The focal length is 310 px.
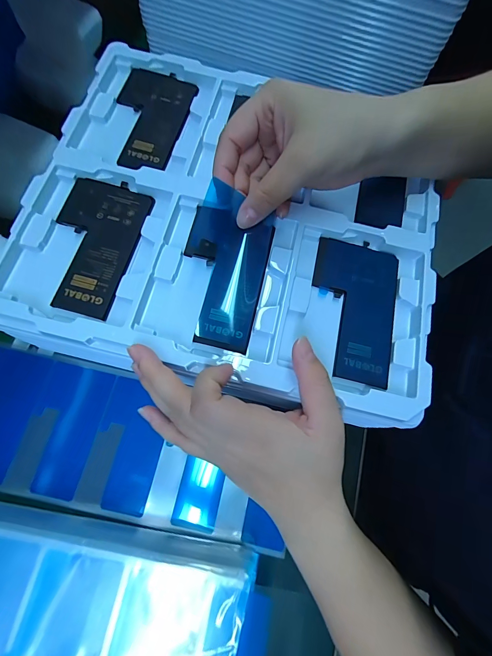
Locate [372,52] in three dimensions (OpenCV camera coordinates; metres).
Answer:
(0.130, -0.282, 0.320)

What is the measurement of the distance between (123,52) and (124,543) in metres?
0.419

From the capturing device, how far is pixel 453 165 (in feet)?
0.831

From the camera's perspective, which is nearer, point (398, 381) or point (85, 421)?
point (398, 381)

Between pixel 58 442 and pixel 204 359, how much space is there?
16.4 centimetres

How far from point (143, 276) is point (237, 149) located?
111 millimetres

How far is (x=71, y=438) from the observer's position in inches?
10.58

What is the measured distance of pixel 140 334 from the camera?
0.213m

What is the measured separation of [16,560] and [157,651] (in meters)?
0.111

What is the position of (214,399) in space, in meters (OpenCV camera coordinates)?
(-0.018, 0.040, 0.175)

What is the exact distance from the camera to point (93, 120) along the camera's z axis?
0.904ft

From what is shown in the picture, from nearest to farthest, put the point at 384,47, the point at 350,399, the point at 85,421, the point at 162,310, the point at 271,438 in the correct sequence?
the point at 271,438, the point at 350,399, the point at 162,310, the point at 85,421, the point at 384,47

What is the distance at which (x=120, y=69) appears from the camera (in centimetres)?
29.4

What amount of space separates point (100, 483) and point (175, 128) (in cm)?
31.1

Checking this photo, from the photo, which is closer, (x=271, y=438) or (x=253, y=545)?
(x=271, y=438)

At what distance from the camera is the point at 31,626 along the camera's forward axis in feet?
0.659

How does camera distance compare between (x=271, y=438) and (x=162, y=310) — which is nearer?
(x=271, y=438)

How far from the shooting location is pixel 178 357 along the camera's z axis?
21.0 cm

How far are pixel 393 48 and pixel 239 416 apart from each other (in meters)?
0.383

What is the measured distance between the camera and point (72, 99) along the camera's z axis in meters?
0.362

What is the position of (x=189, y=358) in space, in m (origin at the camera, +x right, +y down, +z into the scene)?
(-0.038, 0.021, 0.210)

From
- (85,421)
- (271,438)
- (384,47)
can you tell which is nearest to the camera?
(271,438)

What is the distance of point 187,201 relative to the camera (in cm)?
25.1
